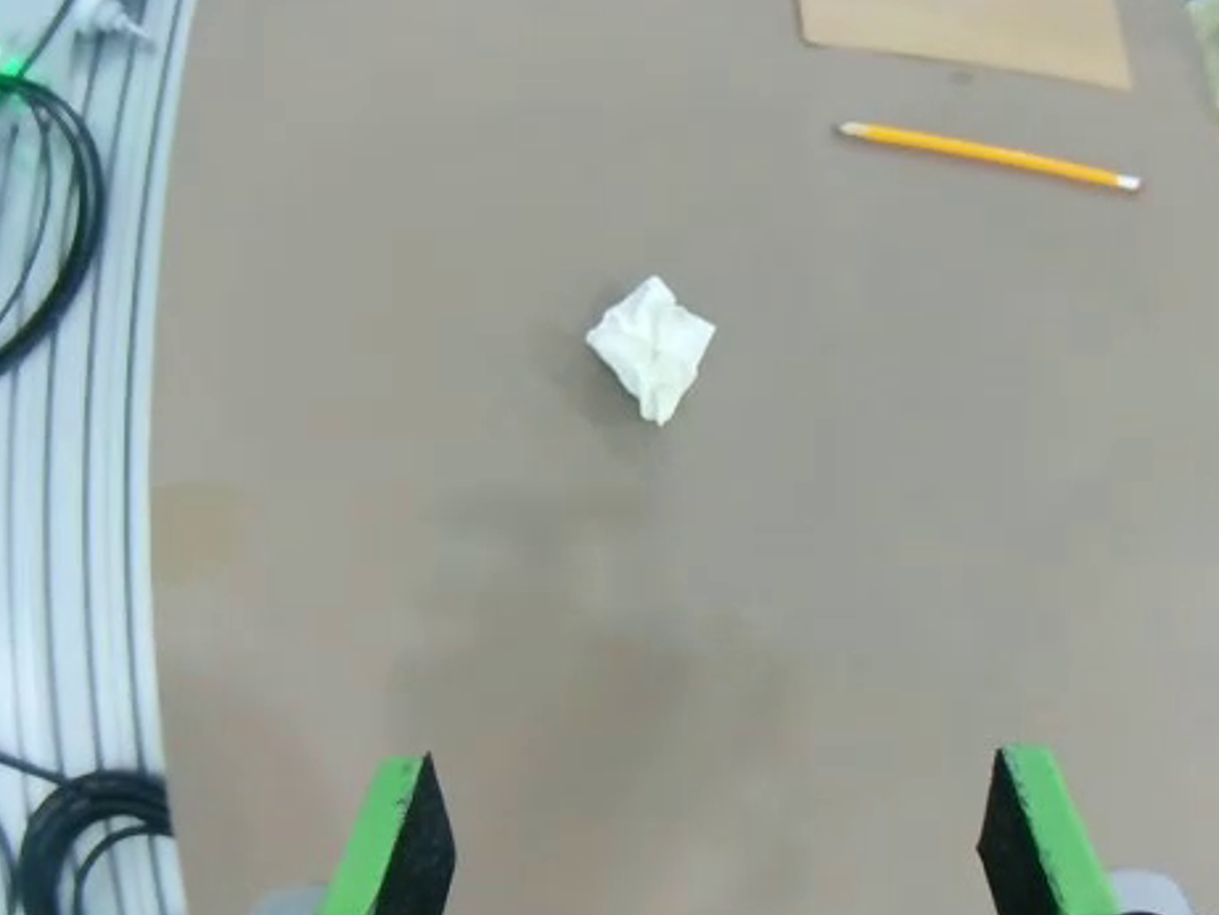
The real width of the paper ball at pixel [654, 347] is roughly 4.8 cm.
The paper ball at pixel [654, 347] sits 40.7 cm from the camera.
